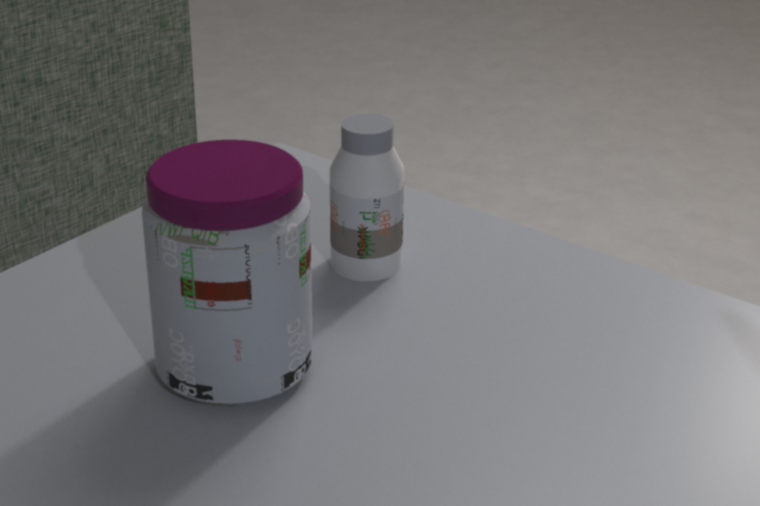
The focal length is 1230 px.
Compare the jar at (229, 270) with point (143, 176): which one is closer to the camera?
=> the jar at (229, 270)
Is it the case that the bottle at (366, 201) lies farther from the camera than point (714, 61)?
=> no
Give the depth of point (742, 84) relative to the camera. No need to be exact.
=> 315 cm
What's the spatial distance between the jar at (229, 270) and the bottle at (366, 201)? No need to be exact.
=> 15 cm
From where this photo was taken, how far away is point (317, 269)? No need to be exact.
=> 73 cm
